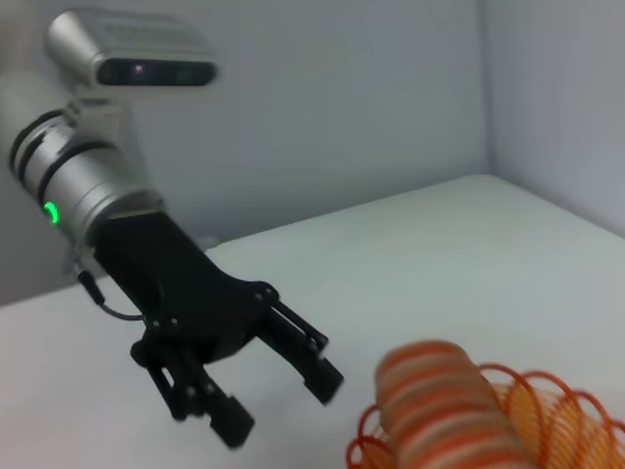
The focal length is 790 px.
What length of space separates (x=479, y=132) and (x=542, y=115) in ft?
0.45

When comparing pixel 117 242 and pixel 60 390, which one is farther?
pixel 60 390

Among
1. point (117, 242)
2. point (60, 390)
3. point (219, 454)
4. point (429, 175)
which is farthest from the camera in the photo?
point (429, 175)

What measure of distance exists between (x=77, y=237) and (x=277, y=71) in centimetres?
44.3

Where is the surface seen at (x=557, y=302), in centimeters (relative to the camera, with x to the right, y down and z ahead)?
(19.0, 5.3, 61.0)

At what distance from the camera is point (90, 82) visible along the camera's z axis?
42.4 cm

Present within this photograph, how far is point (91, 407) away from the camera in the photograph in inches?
23.70

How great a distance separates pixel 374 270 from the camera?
2.384ft

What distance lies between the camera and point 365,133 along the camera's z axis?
88.9 cm

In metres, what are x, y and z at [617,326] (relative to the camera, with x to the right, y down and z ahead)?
(0.218, 0.065, 0.564)

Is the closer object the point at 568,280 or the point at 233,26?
the point at 568,280

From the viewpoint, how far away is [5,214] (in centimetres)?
104.1

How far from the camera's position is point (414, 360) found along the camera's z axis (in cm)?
42.7

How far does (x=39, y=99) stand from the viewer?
497 millimetres

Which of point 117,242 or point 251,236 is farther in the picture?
point 251,236

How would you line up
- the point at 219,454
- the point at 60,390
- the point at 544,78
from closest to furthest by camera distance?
the point at 219,454, the point at 60,390, the point at 544,78

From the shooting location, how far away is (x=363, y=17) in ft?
2.75

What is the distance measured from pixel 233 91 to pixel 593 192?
0.38 meters

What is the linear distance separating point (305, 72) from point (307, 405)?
42.0 cm

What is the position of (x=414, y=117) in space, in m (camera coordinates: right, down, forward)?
(0.117, -0.134, 0.896)

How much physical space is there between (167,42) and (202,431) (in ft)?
0.85

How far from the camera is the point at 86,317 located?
0.76 metres
